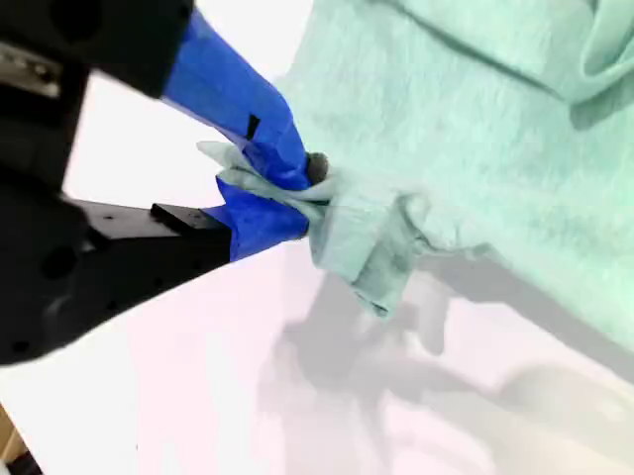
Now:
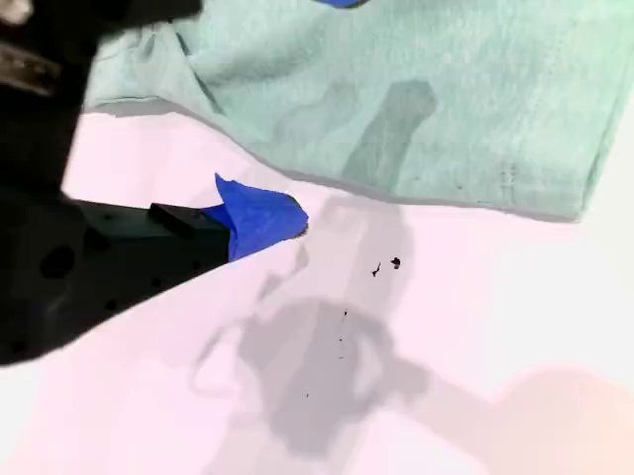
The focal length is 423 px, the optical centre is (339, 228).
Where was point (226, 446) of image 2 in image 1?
out of view
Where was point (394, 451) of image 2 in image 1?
out of view
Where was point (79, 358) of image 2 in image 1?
out of view
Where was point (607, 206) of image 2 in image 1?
out of view
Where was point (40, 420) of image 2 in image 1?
out of view
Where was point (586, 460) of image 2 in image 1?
out of view
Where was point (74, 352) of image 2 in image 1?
out of view
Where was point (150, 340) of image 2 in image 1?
out of view
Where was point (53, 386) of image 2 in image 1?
out of view
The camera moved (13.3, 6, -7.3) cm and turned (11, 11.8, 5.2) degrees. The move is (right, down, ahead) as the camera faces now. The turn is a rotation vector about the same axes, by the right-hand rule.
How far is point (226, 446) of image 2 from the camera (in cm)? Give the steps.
Match in image 1: out of view, so can't triangulate
Depth ~ 13.4 cm
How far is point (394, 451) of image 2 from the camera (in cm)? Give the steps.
Match in image 1: out of view, so can't triangulate
Depth ~ 11.1 cm
